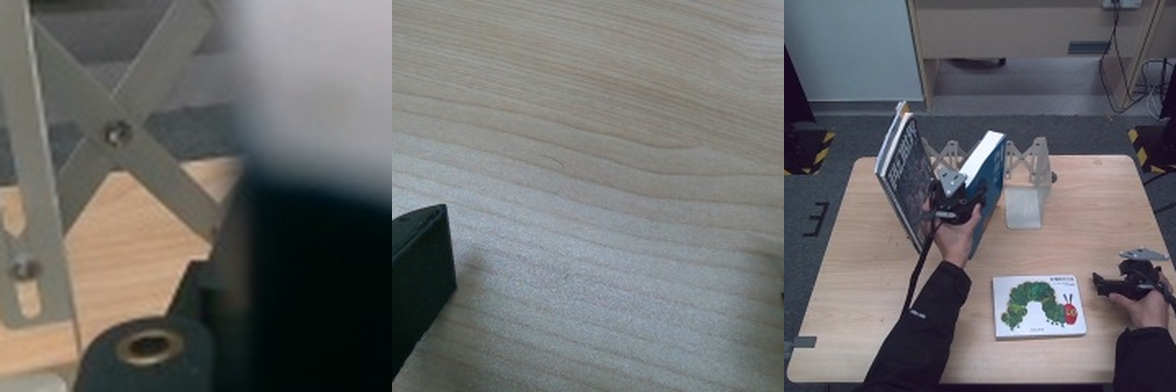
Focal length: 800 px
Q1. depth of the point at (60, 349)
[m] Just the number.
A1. 0.322

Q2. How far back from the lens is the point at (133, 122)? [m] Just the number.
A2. 0.265

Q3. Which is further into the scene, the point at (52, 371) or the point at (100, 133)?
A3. point at (52, 371)

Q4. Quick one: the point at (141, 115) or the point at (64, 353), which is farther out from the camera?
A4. point at (64, 353)

